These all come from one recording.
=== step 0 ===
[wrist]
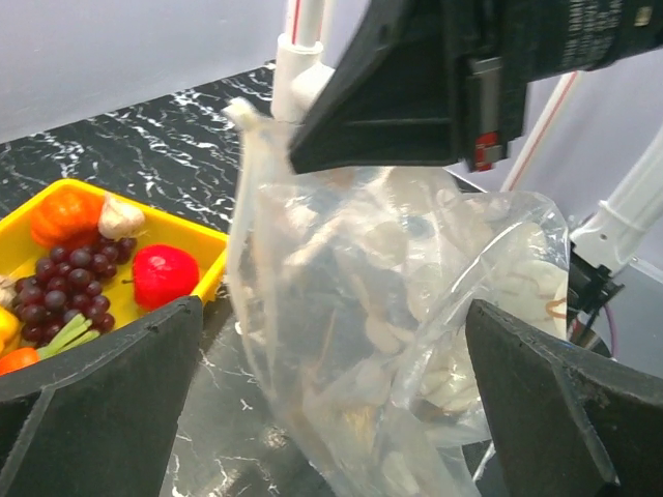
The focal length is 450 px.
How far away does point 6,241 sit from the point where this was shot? 19.8 inches
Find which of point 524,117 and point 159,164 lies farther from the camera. point 159,164
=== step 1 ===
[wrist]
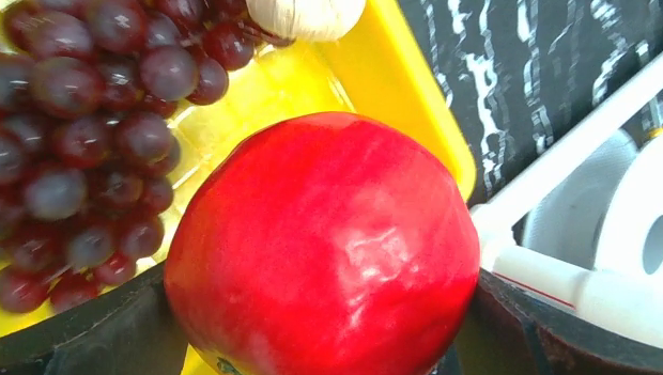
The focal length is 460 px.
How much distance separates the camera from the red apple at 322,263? 3.5 inches
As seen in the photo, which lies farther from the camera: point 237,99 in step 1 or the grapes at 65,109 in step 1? point 237,99 in step 1
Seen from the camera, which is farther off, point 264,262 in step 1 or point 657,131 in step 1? point 657,131 in step 1
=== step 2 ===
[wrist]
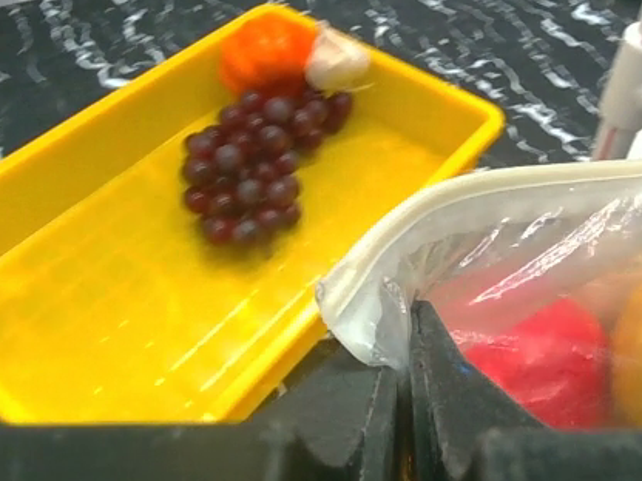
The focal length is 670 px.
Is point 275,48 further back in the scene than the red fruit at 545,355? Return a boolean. true
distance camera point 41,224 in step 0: 19.8 inches
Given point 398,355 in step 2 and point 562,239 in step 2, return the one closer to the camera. point 398,355 in step 2
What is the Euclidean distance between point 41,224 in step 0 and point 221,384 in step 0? 10.7 inches
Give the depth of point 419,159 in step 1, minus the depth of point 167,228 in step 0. -17.6 inches
